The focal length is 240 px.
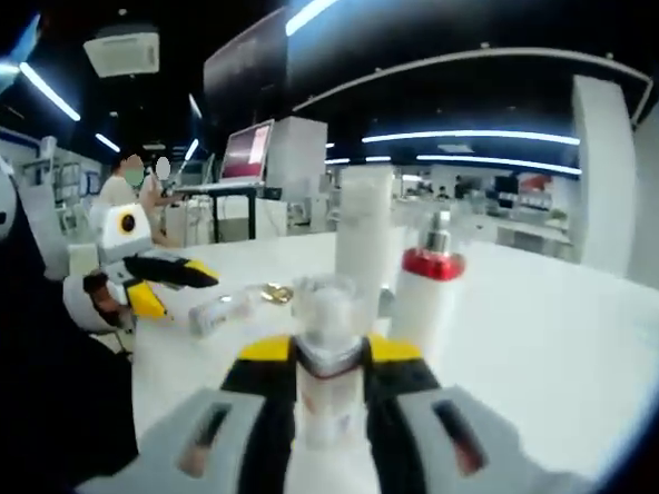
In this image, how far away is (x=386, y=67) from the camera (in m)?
2.411

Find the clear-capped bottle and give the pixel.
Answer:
[328,362]

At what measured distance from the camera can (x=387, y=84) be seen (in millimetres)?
2918

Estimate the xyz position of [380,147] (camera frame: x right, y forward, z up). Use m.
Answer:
(1.259, 5.322, 2.461)

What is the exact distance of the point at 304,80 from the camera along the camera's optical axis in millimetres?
3035

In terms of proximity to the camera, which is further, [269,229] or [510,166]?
[510,166]

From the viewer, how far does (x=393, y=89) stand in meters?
3.069

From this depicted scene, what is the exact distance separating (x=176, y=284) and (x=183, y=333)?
64 millimetres

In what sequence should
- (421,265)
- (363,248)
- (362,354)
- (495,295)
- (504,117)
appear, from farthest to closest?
1. (504,117)
2. (495,295)
3. (363,248)
4. (421,265)
5. (362,354)

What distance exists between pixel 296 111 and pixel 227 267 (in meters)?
4.972

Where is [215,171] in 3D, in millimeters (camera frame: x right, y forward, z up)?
(-823, 1476, 534)

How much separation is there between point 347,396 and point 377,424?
0.182ft

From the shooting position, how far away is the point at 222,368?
19.6 cm

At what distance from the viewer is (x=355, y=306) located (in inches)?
4.10

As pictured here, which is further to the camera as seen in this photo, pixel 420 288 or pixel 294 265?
pixel 294 265

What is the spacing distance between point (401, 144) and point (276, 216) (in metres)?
4.267

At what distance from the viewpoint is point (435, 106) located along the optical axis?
3.255 m

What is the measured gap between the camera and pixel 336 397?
0.111m
